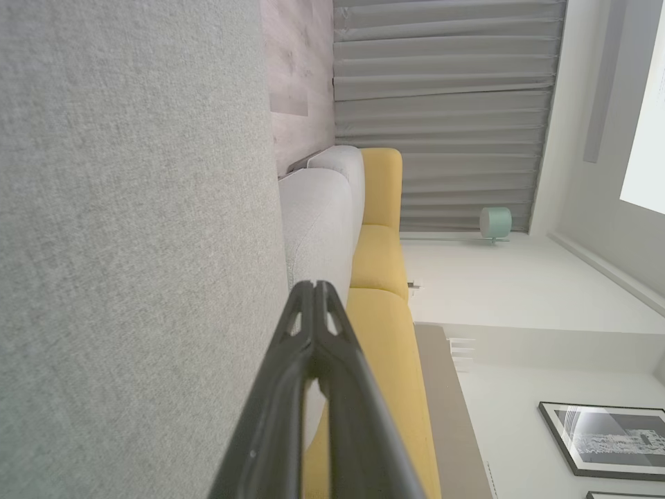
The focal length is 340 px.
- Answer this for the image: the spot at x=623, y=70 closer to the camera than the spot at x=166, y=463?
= no
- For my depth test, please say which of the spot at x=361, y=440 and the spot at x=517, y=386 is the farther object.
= spot at x=517, y=386
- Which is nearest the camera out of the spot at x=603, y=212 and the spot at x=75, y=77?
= spot at x=75, y=77
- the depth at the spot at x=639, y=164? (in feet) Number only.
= 8.3
